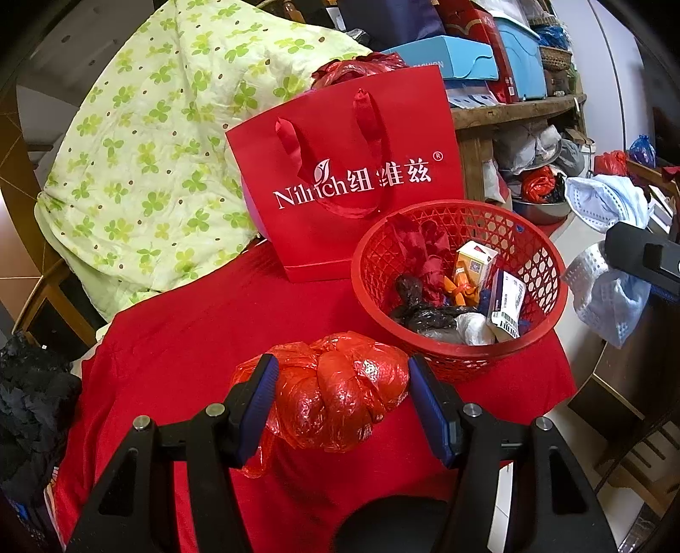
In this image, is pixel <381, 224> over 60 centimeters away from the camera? no
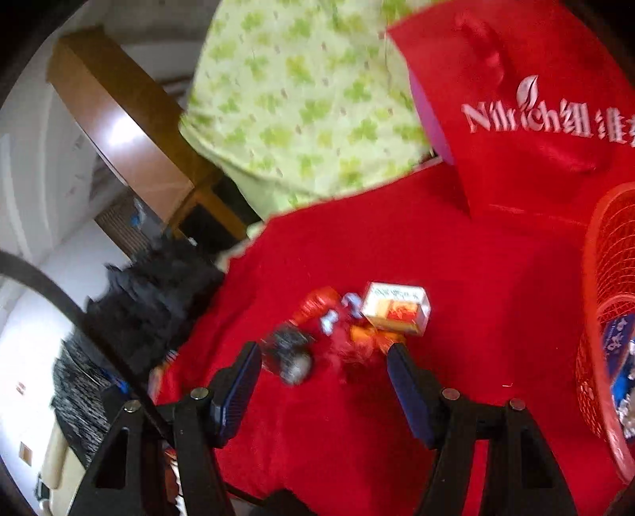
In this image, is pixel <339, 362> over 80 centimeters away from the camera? no
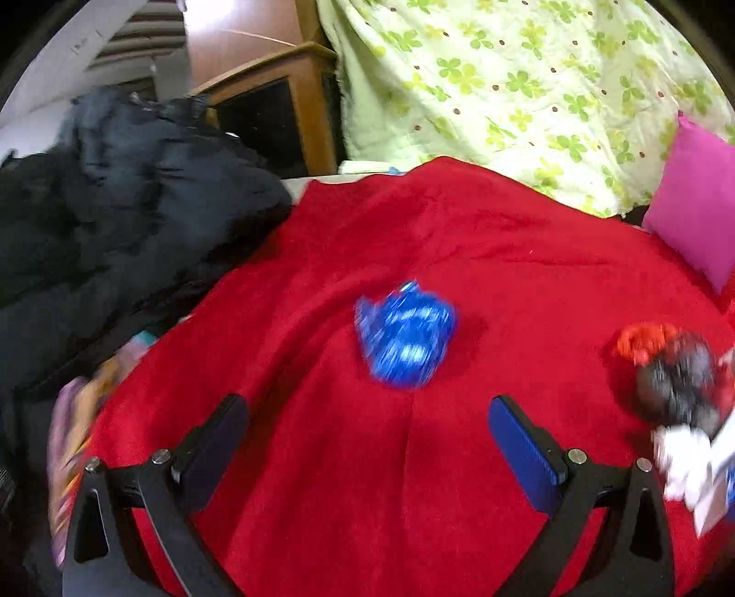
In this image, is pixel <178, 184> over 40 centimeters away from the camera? no
